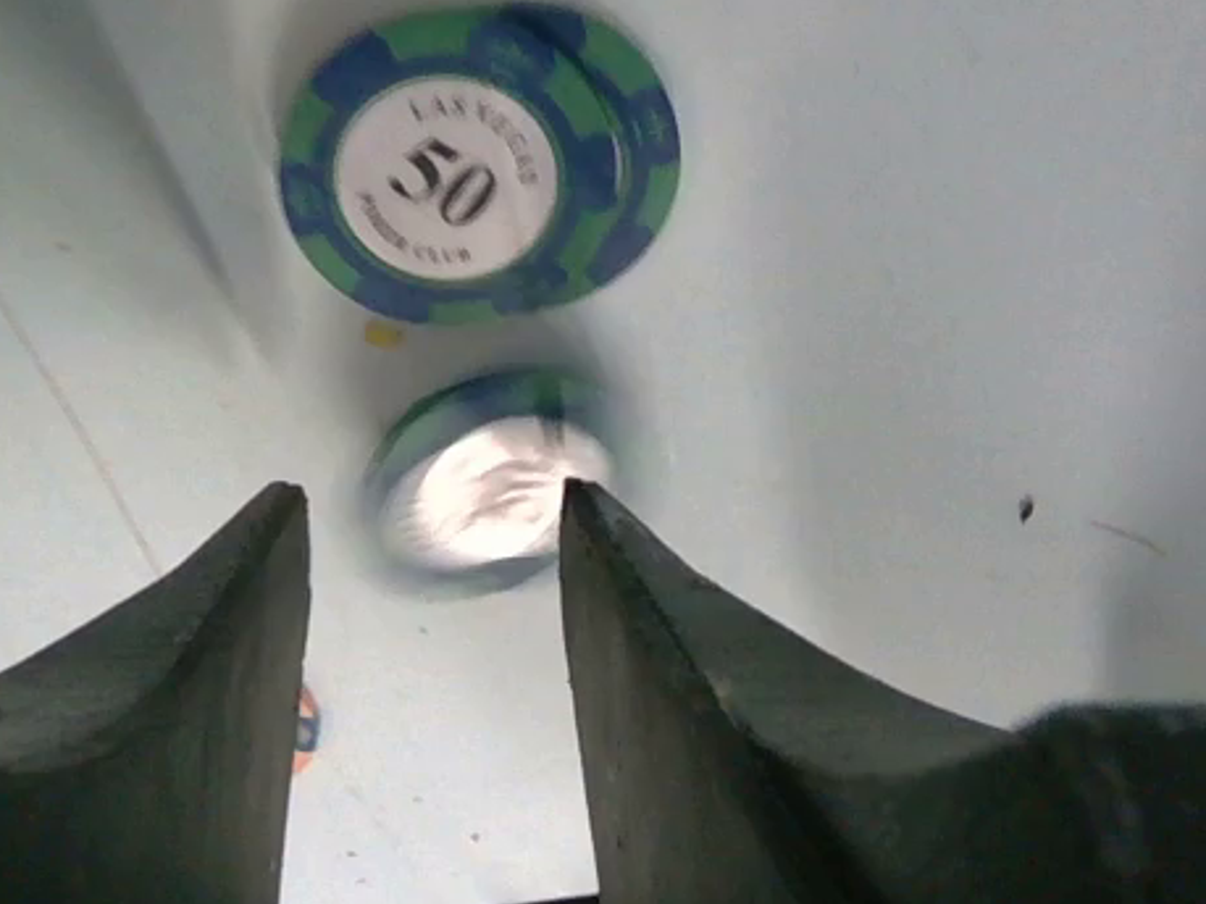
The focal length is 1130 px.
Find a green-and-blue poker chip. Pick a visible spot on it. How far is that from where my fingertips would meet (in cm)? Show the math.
Where the fingertips would meet: at (433, 508), depth ≈ 14.9 cm
Green-and-blue poker chip: at (479, 137), depth ≈ 13.0 cm
Ahead = object depth − fingertip depth = 13.0 − 14.9 = -1.9 cm
Right of the fingertips ≈ 0.5 cm
Down from the fingertips ≈ -4.5 cm
Straight-line distance = √(ahead² + right² + down²) = √((-1.9)² + 0.5² + (-4.5)²) = 4.9 cm
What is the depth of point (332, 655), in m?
0.19
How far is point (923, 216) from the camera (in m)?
0.14
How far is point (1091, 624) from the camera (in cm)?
18.2
